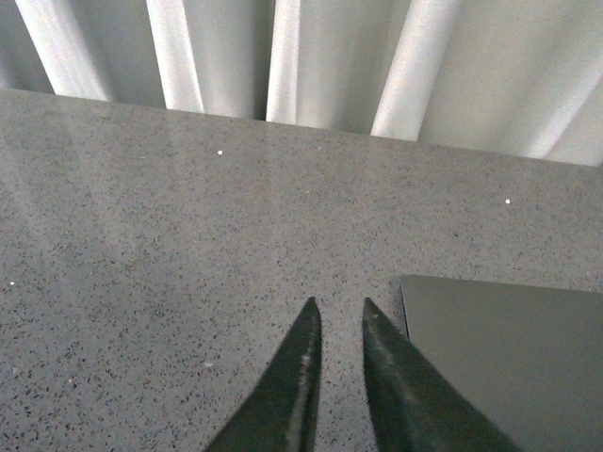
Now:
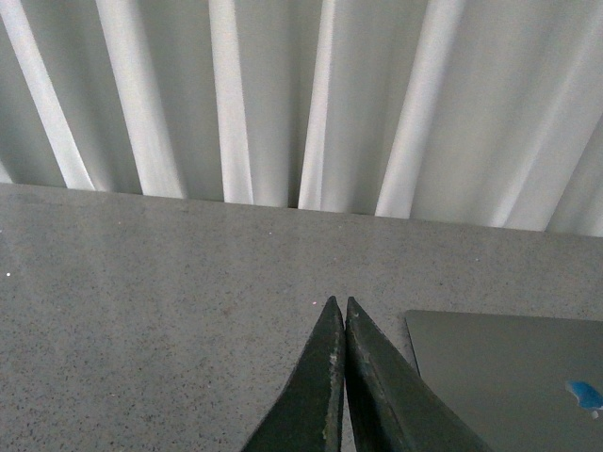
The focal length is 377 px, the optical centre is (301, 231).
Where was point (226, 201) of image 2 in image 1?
[167, 106]
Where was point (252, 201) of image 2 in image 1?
[202, 108]
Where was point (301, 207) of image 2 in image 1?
[269, 119]
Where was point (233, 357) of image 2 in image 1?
[120, 343]
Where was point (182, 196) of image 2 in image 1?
[106, 98]
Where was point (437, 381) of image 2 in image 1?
hidden
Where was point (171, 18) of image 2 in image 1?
out of view
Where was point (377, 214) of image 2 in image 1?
[373, 132]
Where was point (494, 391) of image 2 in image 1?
[535, 417]
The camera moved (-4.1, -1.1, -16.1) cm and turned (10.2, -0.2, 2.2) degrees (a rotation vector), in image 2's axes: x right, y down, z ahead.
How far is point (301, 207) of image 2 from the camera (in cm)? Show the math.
In image 1: (269, 119)
Lens distortion: small
With the camera's turn undone = (269, 119) rotated by (-10.2, 0.2, -2.2) degrees = (269, 190)
Parallax in x = 269 - 301 = -32 px
Pixels from centre = 269 - 301 = -32 px
Depth = (focal length * move right - pixels from centre * move ahead) / parallax = (377 * (-4.1) - (-32) * (-16.1)) / (-32) = (-1545.7 - 515.2) / (-32) = -2060.9 / (-32) = 64.4 cm
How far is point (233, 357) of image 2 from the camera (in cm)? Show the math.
In image 1: (120, 343)
Lens distortion: small
With the camera's turn undone = (120, 343) rotated by (-10.2, 0.2, -2.2) degrees = (114, 428)
Parallax in x = 114 - 233 = -119 px
Pixels from centre = 114 - 301 = -187 px
Depth = (focal length * move right - pixels from centre * move ahead) / parallax = (377 * (-4.1) - (-187) * (-16.1)) / (-119) = (-1545.7 - 3010.7) / (-119) = -4556.4 / (-119) = 38.3 cm
